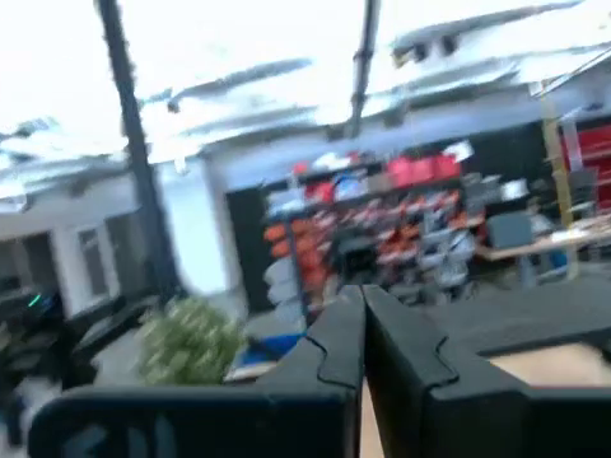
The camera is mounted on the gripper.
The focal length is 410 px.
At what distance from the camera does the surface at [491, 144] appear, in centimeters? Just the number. 455.3
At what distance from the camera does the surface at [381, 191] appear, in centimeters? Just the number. 260.9
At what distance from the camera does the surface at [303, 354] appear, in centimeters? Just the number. 6.7
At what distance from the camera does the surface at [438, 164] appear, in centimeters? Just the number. 273.1
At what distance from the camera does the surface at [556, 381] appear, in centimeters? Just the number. 59.5
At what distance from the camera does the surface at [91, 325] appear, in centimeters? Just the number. 88.7
